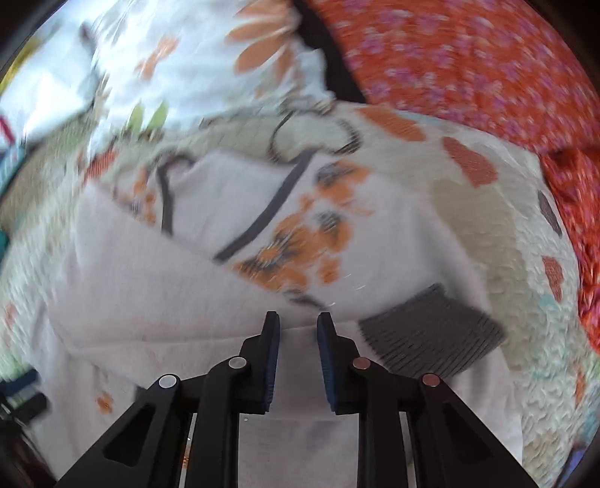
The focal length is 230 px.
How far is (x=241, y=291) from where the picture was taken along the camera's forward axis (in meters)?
0.120

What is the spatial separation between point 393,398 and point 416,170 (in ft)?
0.631

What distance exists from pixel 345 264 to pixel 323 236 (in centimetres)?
2.1

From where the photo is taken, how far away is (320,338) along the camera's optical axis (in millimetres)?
98

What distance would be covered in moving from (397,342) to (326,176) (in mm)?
124

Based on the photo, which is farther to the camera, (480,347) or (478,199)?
(478,199)

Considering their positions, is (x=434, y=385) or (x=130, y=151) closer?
(x=434, y=385)

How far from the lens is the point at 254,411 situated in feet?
0.199

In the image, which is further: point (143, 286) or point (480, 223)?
point (480, 223)

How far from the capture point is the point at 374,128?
0.212 metres

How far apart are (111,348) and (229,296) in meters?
0.087

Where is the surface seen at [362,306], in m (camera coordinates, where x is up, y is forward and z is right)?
(-0.025, 0.115, 0.034)

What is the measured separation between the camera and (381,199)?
0.153 meters

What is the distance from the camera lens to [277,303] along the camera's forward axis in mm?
117

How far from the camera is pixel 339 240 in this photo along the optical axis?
5.25 inches

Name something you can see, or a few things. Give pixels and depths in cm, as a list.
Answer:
- dark grey ribbed cuff [431,330]: 10.0 cm

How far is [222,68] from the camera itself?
0.199 m

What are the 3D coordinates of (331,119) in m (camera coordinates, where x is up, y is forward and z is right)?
(0.154, 0.221, 0.039)
